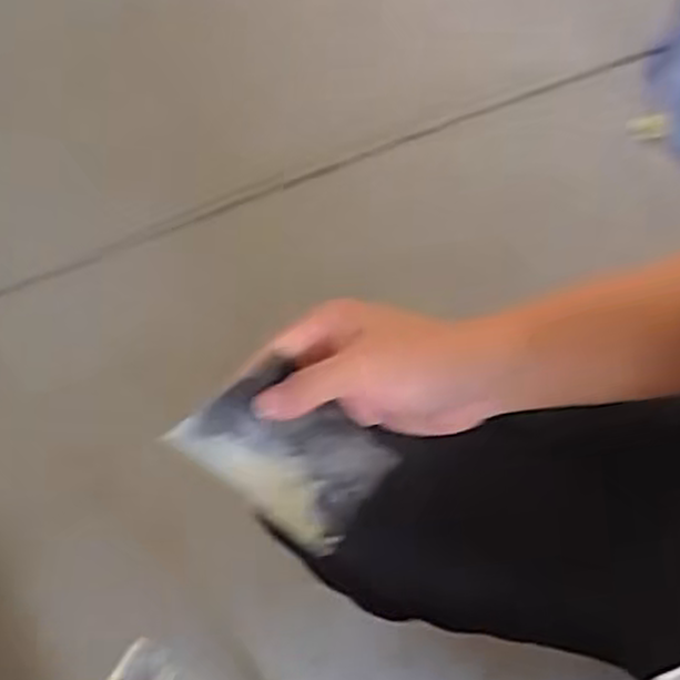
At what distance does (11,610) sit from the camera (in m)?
0.818

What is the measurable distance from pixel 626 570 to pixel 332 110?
3.654ft

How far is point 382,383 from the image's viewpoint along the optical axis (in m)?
0.466

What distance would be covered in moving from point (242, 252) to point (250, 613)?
14.57 inches

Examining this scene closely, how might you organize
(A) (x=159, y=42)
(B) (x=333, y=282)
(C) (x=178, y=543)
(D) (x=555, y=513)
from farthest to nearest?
(A) (x=159, y=42) > (B) (x=333, y=282) > (C) (x=178, y=543) > (D) (x=555, y=513)

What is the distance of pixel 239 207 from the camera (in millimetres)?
948

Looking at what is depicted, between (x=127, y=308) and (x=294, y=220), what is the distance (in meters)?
0.202

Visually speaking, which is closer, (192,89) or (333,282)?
(333,282)

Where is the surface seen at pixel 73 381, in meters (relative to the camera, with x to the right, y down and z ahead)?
(-0.267, 0.042, 0.883)

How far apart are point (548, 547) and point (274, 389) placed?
0.224 m

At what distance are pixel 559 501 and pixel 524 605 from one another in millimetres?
73

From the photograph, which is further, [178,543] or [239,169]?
[239,169]

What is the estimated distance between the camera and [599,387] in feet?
1.600

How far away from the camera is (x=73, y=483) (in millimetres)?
865

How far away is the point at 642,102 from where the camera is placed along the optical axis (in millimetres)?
1043

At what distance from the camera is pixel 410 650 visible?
792mm

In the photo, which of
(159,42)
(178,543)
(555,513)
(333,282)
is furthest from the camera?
(159,42)

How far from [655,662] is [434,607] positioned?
5.65 inches

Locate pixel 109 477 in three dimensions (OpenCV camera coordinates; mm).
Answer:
(-231, 138, 876)

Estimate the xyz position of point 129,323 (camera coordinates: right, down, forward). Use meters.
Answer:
(-0.213, -0.016, 0.897)

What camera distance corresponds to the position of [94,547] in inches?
33.53

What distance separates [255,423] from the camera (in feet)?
1.555

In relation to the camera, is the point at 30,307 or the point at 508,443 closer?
the point at 508,443
